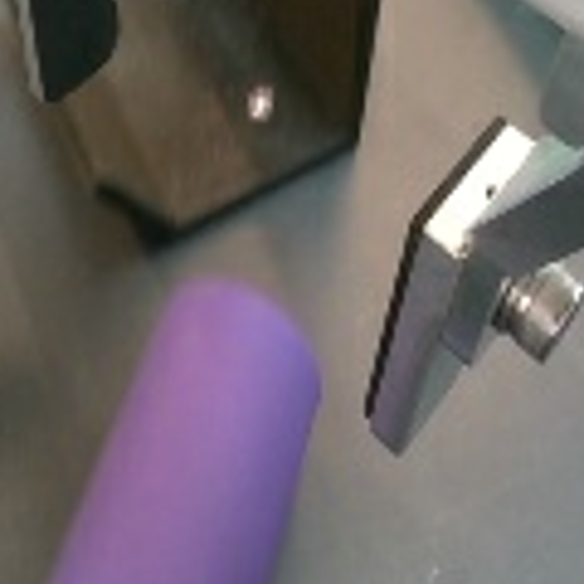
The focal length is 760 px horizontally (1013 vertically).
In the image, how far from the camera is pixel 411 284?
121 mm

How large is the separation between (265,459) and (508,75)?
0.629ft

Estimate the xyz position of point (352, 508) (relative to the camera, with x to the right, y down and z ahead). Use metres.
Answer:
(0.018, 0.049, 0.228)

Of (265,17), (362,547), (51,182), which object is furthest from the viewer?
(265,17)

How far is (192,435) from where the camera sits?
0.180m

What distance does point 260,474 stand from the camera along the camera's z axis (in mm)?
185

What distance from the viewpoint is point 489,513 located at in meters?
0.231

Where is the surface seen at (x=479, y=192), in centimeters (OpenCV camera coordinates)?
(2.7, -1.1, 11.6)

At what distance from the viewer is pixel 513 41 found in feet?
1.097

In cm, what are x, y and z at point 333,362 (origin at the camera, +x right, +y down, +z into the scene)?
(1.3, 1.8, 25.2)

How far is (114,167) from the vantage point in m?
0.245

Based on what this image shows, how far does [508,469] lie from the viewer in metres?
0.239

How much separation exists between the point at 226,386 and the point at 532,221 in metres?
0.099

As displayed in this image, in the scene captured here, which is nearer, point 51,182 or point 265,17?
point 51,182

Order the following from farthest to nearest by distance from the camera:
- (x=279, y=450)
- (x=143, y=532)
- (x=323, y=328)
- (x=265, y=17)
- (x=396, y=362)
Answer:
(x=265, y=17)
(x=323, y=328)
(x=279, y=450)
(x=143, y=532)
(x=396, y=362)

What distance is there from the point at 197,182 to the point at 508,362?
11.6 cm

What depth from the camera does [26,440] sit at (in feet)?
0.751

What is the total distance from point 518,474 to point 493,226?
0.144 m

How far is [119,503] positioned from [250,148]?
0.139 meters

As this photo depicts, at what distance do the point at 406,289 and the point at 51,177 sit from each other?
195 millimetres

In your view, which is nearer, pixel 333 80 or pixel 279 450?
pixel 279 450

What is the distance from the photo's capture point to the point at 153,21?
316 millimetres
